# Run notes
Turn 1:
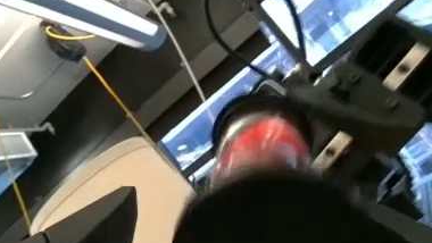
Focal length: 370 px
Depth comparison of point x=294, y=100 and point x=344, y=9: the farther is point x=344, y=9.
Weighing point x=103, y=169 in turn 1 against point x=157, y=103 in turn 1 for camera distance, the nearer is point x=103, y=169 in turn 1.
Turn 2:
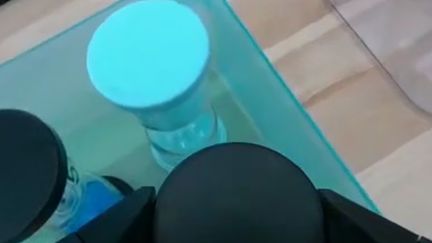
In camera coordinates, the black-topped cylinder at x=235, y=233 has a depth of 0.09 metres.
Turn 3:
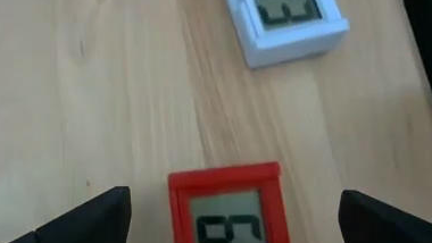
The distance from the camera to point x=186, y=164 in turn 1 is 2.95 metres.
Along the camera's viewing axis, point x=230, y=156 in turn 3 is 0.13 metres out.
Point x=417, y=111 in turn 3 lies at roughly 0.15 metres from the camera.
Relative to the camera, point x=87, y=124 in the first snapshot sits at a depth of 3.01 metres.
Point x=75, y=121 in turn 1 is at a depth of 3.03 metres.
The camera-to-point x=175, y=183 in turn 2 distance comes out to 0.09 metres.
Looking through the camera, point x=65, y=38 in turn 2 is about 0.18 metres away.
